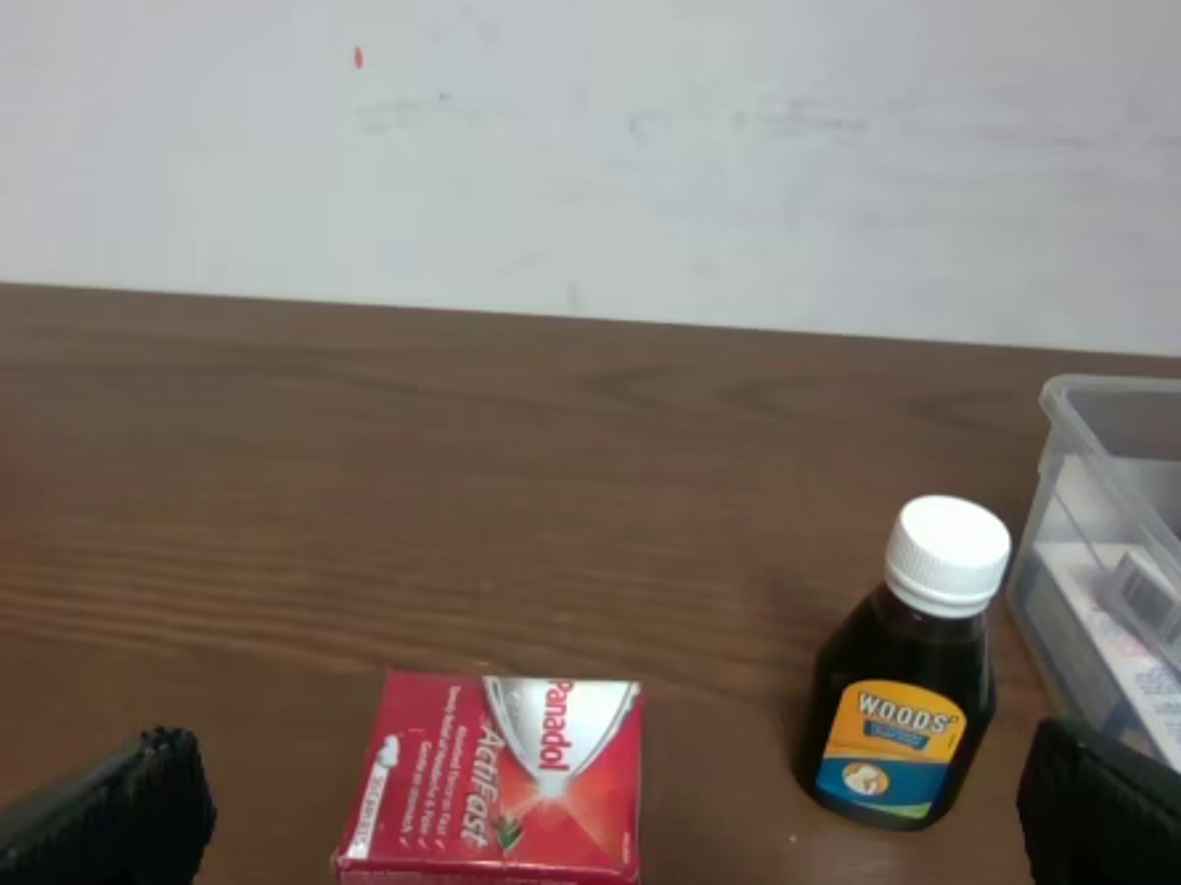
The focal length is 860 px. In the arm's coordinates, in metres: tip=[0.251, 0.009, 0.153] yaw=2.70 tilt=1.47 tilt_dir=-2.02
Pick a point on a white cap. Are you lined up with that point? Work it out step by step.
White cap: at (949, 544)
Spot straight below the gripper: below the image
Offset right in the image ≈ 0.099 m
Offset up in the image ≈ 0.120 m
Image right, in the arm's axes = (cos(yaw), sin(yaw)) = (cos(2.70), sin(2.70)) = (-0.904, 0.427)
Image up, in the arm's axes = (-sin(yaw), cos(yaw)) = (-0.427, -0.904)
Move = offset right × image right + offset up × image up = 0.099 × (-0.904, 0.427) + 0.120 × (-0.427, -0.904) = (-0.141, -0.066) m
New position = tip + move = (0.251, 0.009) + (-0.141, -0.066) = (0.110, -0.057) m
Length of the move = √((-0.141)² + (-0.066)²) = 0.156 m
Lined up (within 0.02 m)? 0.156 ≥ 0.02, so no
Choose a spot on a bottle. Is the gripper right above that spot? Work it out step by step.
Bottle: at (901, 676)
Spot straight below the gripper: below the image
Offset right in the image ≈ 0.095 m
Offset up in the image ≈ 0.113 m
Image right, in the arm's axes = (cos(yaw), sin(yaw)) = (cos(2.70), sin(2.70)) = (-0.904, 0.427)
Image up, in the arm's axes = (-sin(yaw), cos(yaw)) = (-0.427, -0.904)
Move = offset right × image right + offset up × image up = 0.095 × (-0.904, 0.427) + 0.113 × (-0.427, -0.904) = (-0.134, -0.062) m
New position = tip + move = (0.251, 0.009) + (-0.134, -0.062) = (0.117, -0.053) m
Length of the move = √((-0.134)² + (-0.062)²) = 0.148 m
Lined up (within 0.02 m)? 0.148 ≥ 0.02, so no
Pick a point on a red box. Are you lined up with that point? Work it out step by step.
Red box: at (491, 843)
Spot straight below the gripper: below the image
Offset right in the image ≈ -0.020 m
Offset up in the image ≈ 0.084 m
Image right, in the arm's axes = (cos(yaw), sin(yaw)) = (cos(2.70), sin(2.70)) = (-0.904, 0.427)
Image up, in the arm's axes = (-sin(yaw), cos(yaw)) = (-0.427, -0.904)
Move = offset right × image right + offset up × image up = -0.020 × (-0.904, 0.427) + 0.084 × (-0.427, -0.904) = (-0.018, -0.084) m
New position = tip + move = (0.251, 0.009) + (-0.018, -0.084) = (0.233, -0.075) m
Length of the move = √((-0.018)² + (-0.084)²) = 0.086 m
Lined up (within 0.02 m)? 0.086 ≥ 0.02, so no
